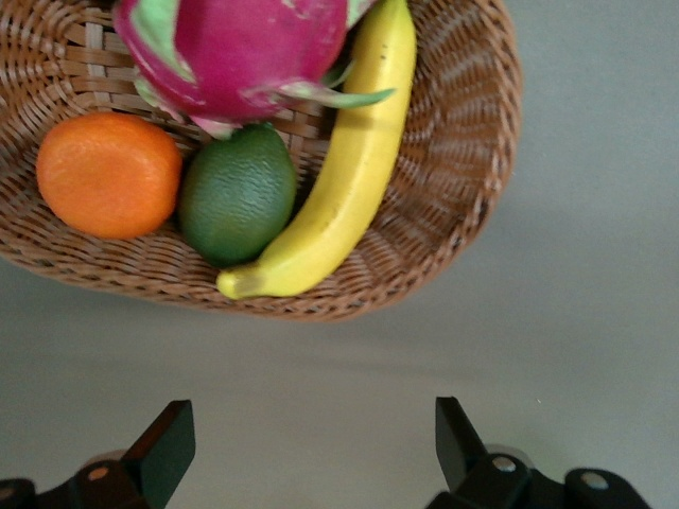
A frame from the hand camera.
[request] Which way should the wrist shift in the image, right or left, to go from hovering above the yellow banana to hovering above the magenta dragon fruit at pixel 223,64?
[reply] left
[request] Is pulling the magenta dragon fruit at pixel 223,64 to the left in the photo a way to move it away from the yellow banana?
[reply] yes
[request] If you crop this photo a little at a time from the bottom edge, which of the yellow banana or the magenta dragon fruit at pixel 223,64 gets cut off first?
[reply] the yellow banana
